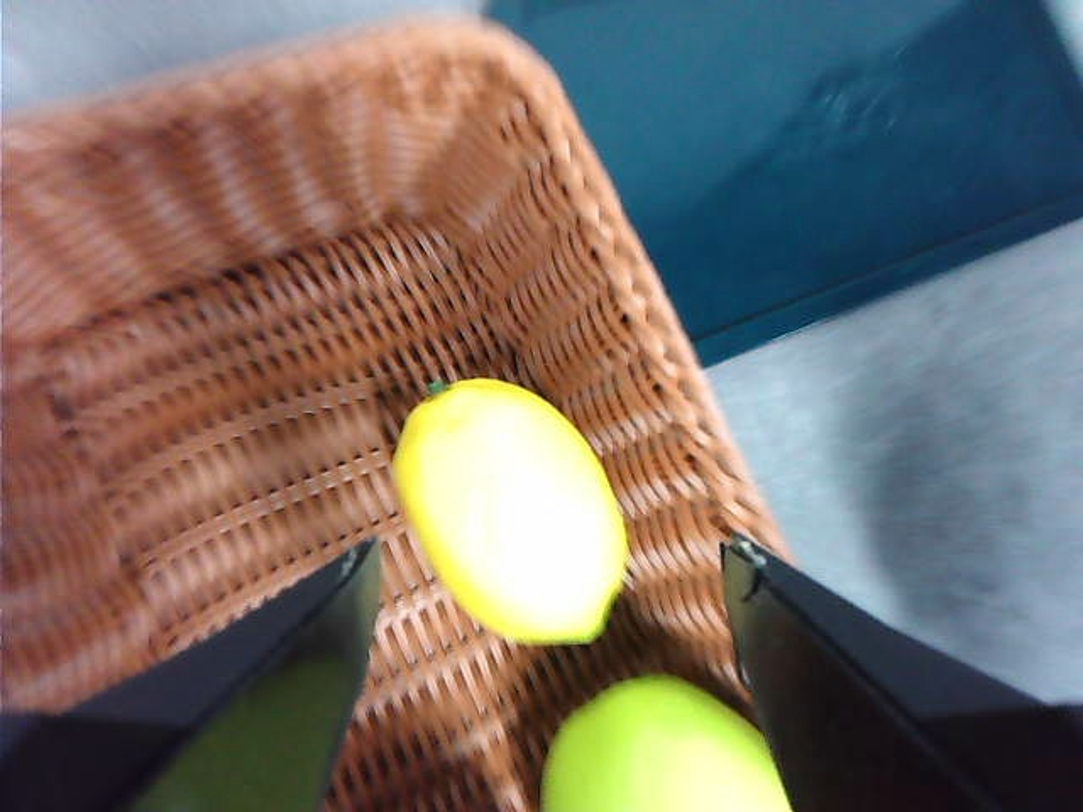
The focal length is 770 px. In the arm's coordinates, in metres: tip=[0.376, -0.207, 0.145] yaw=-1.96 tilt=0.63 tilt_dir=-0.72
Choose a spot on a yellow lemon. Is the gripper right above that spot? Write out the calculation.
Yellow lemon: at (510, 510)
Where the gripper would land: (496, 572)
Gap right in the image ≈ 0.003 m
Gap up in the image ≈ 0.015 m
Image right, in the arm's axes = (cos(yaw), sin(yaw)) = (cos(-1.96), sin(-1.96)) = (-0.379, -0.925)
Image up, in the arm's axes = (-sin(yaw), cos(yaw)) = (0.925, -0.379)
Move = gap right × image right + gap up × image up = 0.003 × (-0.379, -0.925) + 0.015 × (0.925, -0.379) = (0.013, -0.008) m
New position = tip + move = (0.376, -0.207) + (0.013, -0.008) = (0.389, -0.215) m
Distance to move = √(0.013² + (-0.008)²) = 0.015 m
Lined up (within 0.02 m)? 0.015 < 0.02, so yes
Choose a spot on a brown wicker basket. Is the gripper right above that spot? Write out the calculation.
Brown wicker basket: at (256, 305)
Where the gripper would land: (496, 572)
Gap right in the image ≈ -0.069 m
Gap up in the image ≈ 0.085 m
Image right, in the arm's axes = (cos(yaw), sin(yaw)) = (cos(-1.96), sin(-1.96)) = (-0.379, -0.925)
Image up, in the arm's axes = (-sin(yaw), cos(yaw)) = (0.925, -0.379)
Move = gap right × image right + gap up × image up = -0.069 × (-0.379, -0.925) + 0.085 × (0.925, -0.379) = (0.105, 0.032) m
New position = tip + move = (0.376, -0.207) + (0.105, 0.032) = (0.481, -0.175) m
Distance to move = √(0.105² + 0.032²) = 0.110 m
Lined up (within 0.02 m)? 0.110 ≥ 0.02, so no
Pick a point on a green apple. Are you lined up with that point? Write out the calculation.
Green apple: at (660, 745)
Where the gripper would land: (496, 572)
Gap right in the image ≈ 0.040 m
Gap up in the image ≈ -0.041 m
Image right, in the arm's axes = (cos(yaw), sin(yaw)) = (cos(-1.96), sin(-1.96)) = (-0.379, -0.925)
Image up, in the arm's axes = (-sin(yaw), cos(yaw)) = (0.925, -0.379)
Move = gap right × image right + gap up × image up = 0.040 × (-0.379, -0.925) + (-0.041) × (0.925, -0.379) = (-0.053, -0.021) m
New position = tip + move = (0.376, -0.207) + (-0.053, -0.021) = (0.323, -0.228) m
Distance to move = √((-0.053)² + (-0.021)²) = 0.057 m
Lined up (within 0.02 m)? 0.057 ≥ 0.02, so no
